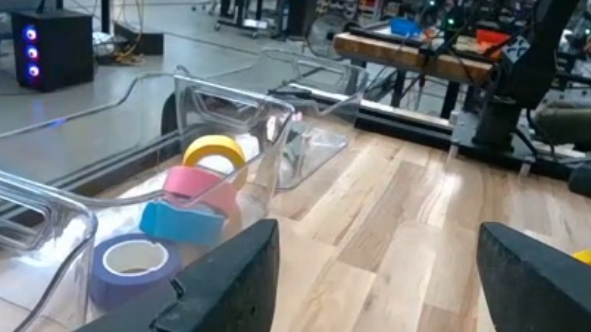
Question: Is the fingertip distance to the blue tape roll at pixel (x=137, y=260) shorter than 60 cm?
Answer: yes

